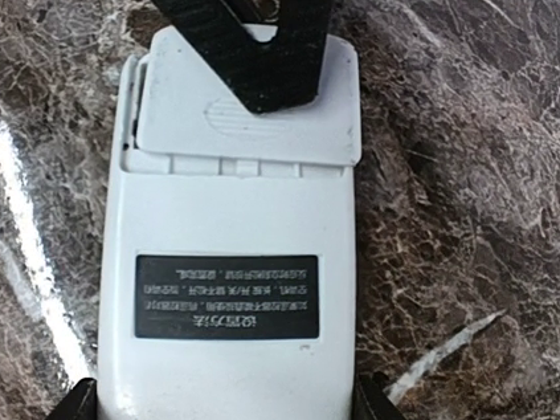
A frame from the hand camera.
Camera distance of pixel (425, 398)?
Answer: 4.2 inches
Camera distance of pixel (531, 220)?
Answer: 4.7 inches
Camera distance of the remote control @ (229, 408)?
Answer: 3.3 inches
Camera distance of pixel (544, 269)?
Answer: 4.6 inches
